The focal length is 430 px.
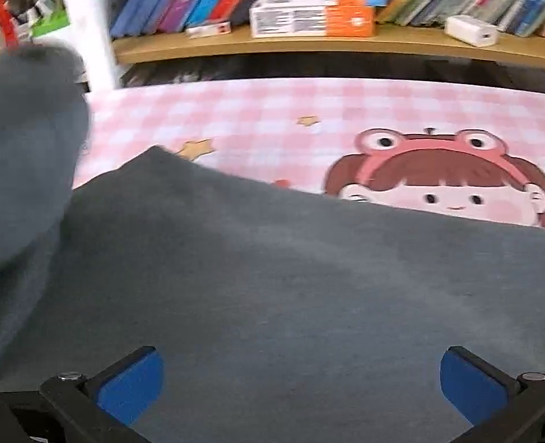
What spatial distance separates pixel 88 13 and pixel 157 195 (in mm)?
327

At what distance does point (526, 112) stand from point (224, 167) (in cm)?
32.2

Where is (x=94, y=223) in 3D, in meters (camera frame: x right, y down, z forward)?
(-0.118, 0.000, 0.270)

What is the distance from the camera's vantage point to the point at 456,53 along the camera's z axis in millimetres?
454

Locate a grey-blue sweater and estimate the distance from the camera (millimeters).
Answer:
[314, 279], 233 millimeters

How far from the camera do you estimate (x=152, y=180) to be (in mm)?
296

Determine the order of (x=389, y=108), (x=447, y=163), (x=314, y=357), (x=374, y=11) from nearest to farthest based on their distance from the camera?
1. (x=314, y=357)
2. (x=447, y=163)
3. (x=389, y=108)
4. (x=374, y=11)

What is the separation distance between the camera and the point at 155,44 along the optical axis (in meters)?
0.526

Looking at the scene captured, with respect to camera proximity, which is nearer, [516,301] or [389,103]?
[516,301]

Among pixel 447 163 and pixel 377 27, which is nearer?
pixel 447 163

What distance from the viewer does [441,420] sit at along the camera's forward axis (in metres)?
0.168

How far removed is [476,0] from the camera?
459 mm

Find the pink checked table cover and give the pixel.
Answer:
(255,110)

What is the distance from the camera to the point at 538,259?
0.207 metres

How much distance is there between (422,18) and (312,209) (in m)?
0.370

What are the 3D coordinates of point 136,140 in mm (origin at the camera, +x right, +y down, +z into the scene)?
(-136, -82, 415)

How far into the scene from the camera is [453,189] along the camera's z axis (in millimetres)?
312

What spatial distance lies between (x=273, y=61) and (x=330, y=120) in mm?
207

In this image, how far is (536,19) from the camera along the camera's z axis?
0.458 metres
